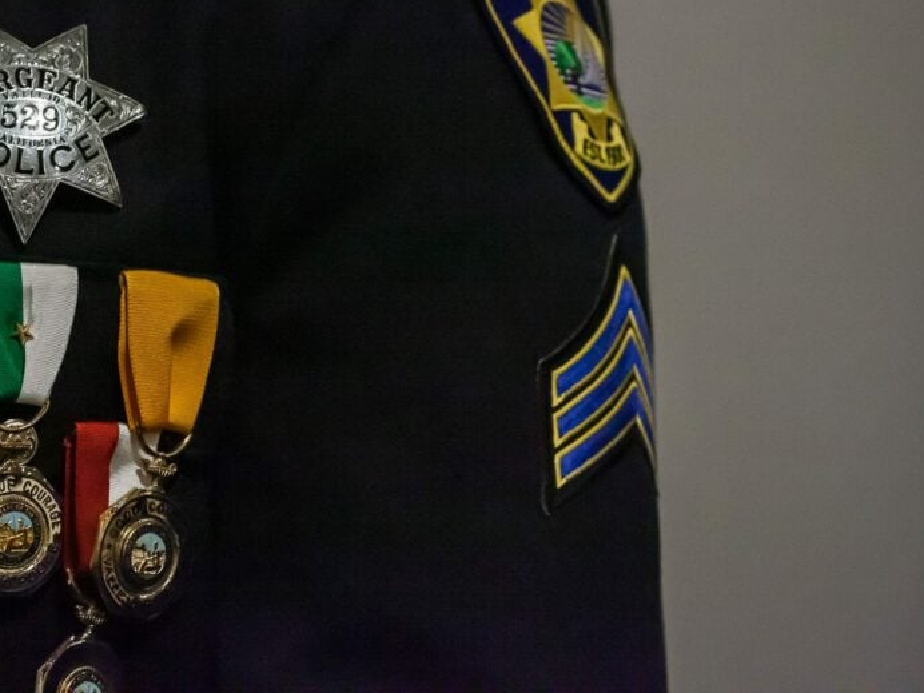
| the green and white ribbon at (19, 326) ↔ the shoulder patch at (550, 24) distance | 208 mm |
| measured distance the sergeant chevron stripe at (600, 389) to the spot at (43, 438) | 181 mm |
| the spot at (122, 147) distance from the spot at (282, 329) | 79 mm |
